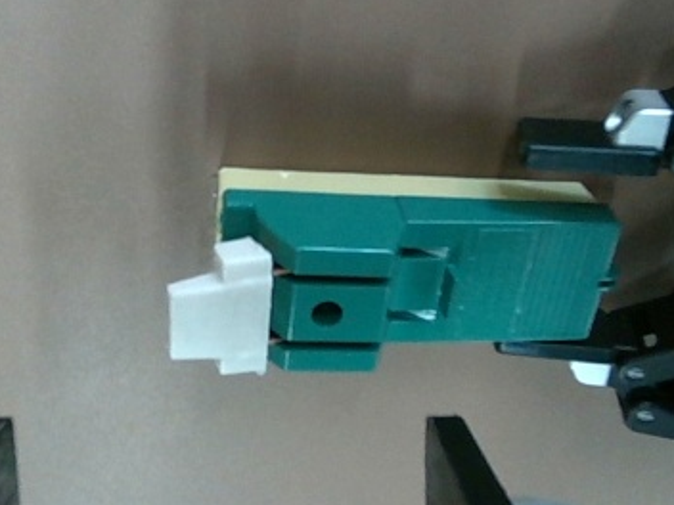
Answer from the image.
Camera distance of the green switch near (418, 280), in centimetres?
21.6 cm
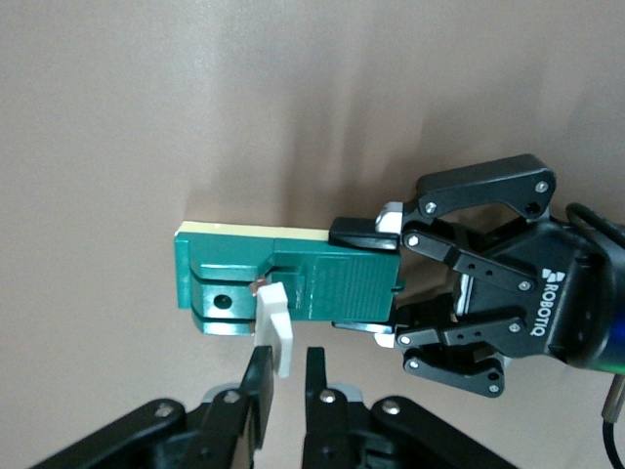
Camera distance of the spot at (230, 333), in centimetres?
18.8 cm
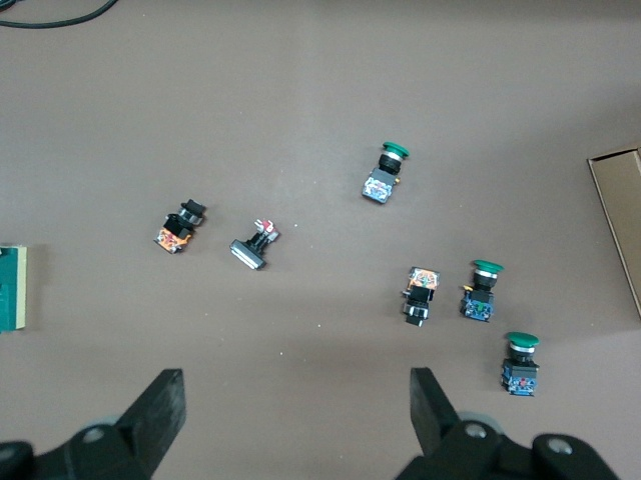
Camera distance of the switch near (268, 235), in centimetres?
53.1 cm
